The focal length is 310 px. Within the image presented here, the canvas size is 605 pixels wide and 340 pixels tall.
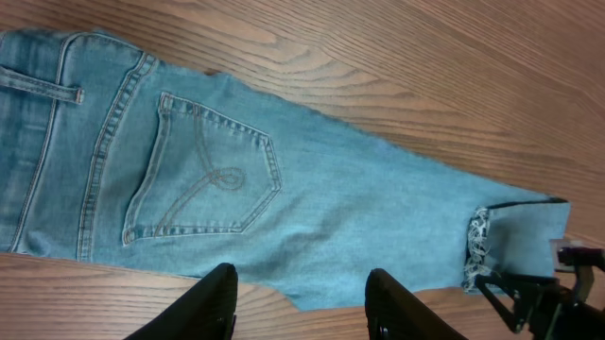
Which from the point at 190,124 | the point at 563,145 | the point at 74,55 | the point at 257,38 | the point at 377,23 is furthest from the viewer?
the point at 563,145

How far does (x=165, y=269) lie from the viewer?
314mm

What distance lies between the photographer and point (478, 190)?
0.45 m

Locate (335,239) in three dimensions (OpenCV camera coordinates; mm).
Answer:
(37, 83, 369)

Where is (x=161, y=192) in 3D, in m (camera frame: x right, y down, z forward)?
(-0.135, 0.020, 0.290)

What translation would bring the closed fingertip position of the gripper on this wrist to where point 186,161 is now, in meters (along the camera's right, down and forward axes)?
(-0.112, -0.042, 0.199)

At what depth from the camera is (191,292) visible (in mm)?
73

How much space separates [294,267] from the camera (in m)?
0.35

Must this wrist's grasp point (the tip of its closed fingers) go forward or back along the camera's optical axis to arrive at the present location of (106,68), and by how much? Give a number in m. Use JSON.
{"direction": "forward", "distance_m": 0.132}

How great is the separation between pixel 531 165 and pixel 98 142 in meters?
0.58

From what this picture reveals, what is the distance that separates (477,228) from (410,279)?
13.4 cm

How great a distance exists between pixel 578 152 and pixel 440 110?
30.9 cm

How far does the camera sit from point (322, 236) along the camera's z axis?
36.3 centimetres

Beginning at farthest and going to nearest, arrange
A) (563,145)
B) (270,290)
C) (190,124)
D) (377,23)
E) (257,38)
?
1. (563,145)
2. (270,290)
3. (377,23)
4. (257,38)
5. (190,124)

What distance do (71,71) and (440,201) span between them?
1.421 feet

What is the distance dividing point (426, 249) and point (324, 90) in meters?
0.27

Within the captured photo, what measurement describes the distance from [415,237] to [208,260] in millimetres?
274

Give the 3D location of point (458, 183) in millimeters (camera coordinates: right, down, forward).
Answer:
(220, 19, 437)

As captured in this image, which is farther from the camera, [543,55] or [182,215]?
[543,55]

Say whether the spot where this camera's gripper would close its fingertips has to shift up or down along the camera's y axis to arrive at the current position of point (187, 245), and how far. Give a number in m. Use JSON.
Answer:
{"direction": "down", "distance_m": 0.043}

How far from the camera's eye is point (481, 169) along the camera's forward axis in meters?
0.45

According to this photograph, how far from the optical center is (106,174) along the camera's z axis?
262 millimetres

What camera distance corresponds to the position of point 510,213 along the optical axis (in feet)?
1.57

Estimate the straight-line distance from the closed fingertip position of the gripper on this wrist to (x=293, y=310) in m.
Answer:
0.34

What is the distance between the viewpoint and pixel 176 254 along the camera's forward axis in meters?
0.31

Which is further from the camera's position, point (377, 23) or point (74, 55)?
point (377, 23)
